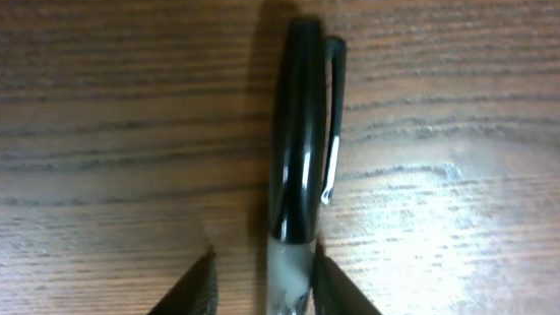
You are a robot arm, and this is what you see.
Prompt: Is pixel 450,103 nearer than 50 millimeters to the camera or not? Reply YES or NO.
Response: NO

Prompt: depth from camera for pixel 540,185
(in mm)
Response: 94

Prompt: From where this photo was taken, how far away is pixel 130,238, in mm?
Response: 94

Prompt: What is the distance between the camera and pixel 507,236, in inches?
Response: 3.9

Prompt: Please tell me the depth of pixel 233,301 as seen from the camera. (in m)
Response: 0.103

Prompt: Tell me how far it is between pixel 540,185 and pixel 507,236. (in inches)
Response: 0.7

